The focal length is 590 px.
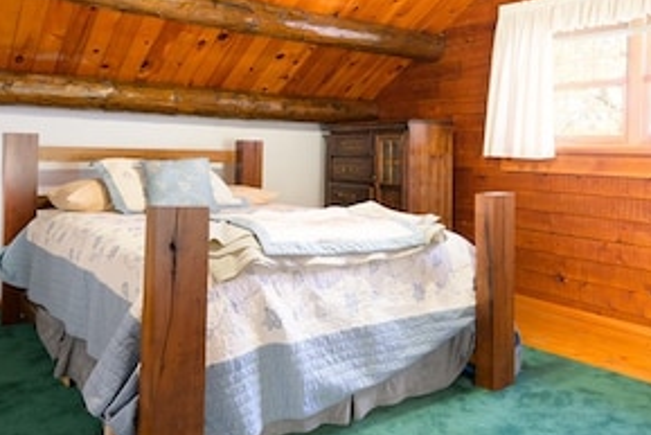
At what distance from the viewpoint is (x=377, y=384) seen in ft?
7.59

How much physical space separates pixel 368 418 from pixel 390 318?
38 cm

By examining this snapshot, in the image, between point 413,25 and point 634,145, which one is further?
point 413,25

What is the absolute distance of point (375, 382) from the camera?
226cm

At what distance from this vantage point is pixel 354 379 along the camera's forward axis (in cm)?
219

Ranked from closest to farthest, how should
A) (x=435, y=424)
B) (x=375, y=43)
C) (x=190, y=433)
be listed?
(x=190, y=433), (x=435, y=424), (x=375, y=43)

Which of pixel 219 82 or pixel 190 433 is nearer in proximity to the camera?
pixel 190 433

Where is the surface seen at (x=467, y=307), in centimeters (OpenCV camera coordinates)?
(61, 37, 257)

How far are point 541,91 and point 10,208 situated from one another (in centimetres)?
324

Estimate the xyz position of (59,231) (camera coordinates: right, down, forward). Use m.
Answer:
(-1.24, 0.05, 2.85)

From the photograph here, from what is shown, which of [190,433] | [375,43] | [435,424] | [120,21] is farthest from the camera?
[375,43]

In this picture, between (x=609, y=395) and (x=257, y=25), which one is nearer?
(x=609, y=395)

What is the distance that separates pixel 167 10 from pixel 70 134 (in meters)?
1.18

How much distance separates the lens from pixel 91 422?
2.26 m

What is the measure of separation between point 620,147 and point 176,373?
2.89 metres

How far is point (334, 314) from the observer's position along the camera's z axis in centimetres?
215

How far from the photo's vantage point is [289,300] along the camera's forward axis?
2053 millimetres

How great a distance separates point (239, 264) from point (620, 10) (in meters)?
2.75

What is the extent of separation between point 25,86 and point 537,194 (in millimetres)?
3264

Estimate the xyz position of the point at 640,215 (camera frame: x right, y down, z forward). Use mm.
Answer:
(1822, -26, 3397)

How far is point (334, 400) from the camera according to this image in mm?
2133

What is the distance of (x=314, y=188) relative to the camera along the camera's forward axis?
5.00m

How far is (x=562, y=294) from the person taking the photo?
12.6 ft
